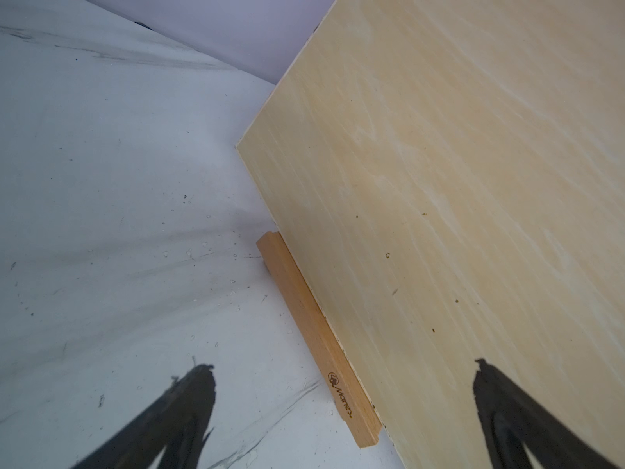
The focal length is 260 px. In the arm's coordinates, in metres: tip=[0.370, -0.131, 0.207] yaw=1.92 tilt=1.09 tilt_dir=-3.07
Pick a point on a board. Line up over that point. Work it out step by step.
Board: pixel (484, 153)
Going straight down, the gripper lands at: (254, 396)
Gap right in the image: about 0.078 m
Gap up in the image: about 0.116 m
Image right, in the arm's axes = (cos(yaw), sin(yaw)) = (cos(1.92), sin(1.92)) = (-0.342, 0.940)
Image up, in the arm's axes = (-sin(yaw), cos(yaw)) = (-0.940, -0.342)
Move = gap right * image right + gap up * image up = 0.078 * (-0.342, 0.940) + 0.116 * (-0.940, -0.342) = (-0.136, 0.034) m
Target = tip + move = (0.370, -0.131) + (-0.136, 0.034) = (0.234, -0.097) m
Length of the move = sqrt((-0.136)^2 + 0.034^2) = 0.140 m
Lined up to begin with (within 0.02 m)? 0.140 >= 0.02, so no
